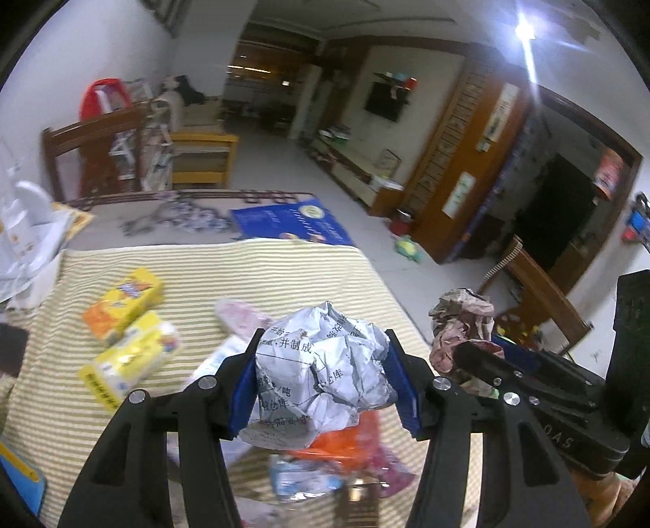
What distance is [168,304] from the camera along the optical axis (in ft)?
1.04

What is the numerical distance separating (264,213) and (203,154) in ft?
5.28

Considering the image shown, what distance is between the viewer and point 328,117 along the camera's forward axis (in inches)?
147.31

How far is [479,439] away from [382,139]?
10.766 ft

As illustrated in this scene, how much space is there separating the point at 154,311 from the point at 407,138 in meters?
2.98

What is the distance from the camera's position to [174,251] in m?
0.40

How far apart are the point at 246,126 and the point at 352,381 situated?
5.35 meters

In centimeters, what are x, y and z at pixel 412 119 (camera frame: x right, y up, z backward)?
(101.2, 179.0, -236.9)

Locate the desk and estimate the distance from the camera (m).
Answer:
(264, 268), 0.439 m

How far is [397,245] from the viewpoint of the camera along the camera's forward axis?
7.416 feet

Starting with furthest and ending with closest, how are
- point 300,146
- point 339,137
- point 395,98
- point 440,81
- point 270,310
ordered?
point 300,146, point 339,137, point 395,98, point 440,81, point 270,310

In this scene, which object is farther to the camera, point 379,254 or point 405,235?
point 405,235

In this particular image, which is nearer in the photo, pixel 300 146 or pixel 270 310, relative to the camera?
pixel 270 310

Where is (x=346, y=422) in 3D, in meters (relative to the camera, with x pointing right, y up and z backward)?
(0.009, -0.062, -0.091)

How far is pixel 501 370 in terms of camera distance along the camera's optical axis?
0.11m

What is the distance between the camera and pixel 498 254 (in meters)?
3.13

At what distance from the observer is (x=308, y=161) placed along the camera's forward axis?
3.48 m

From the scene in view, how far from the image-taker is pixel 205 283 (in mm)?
372

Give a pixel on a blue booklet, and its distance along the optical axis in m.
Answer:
(292, 221), 0.576 m
